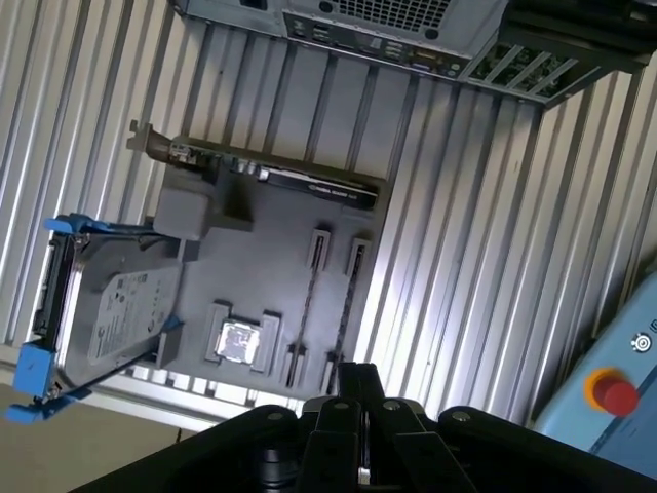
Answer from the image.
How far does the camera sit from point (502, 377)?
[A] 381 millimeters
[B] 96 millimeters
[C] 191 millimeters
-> A
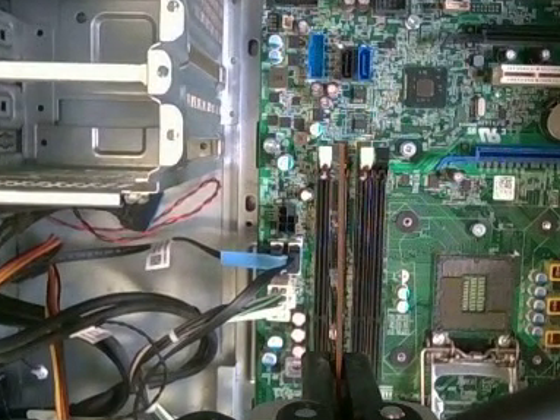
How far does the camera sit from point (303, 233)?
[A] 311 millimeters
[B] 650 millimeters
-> A
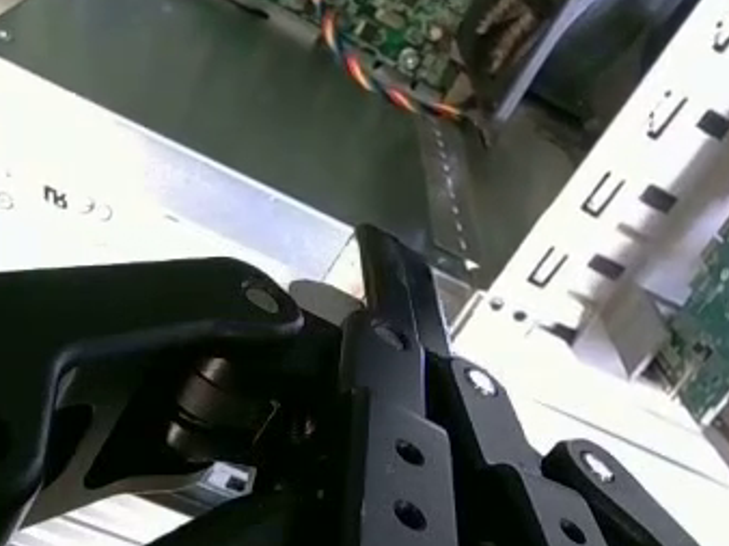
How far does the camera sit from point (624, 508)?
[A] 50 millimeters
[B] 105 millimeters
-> B
